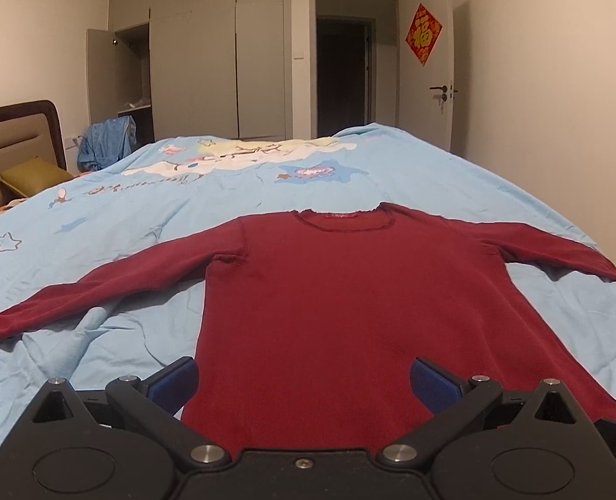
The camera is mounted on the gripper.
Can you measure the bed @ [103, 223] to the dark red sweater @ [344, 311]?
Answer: 59.6 centimeters
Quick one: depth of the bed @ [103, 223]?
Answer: 63.4 centimeters
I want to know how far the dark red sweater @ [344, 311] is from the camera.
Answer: 32.9 centimeters
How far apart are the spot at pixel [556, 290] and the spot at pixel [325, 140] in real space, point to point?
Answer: 131.8 centimeters
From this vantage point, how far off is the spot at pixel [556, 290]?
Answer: 36.8 centimeters
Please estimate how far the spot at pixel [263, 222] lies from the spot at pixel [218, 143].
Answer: 138.5 centimeters
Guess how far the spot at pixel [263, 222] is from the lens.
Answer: 54.6 centimeters
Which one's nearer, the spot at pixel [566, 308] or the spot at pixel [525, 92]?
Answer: the spot at pixel [566, 308]
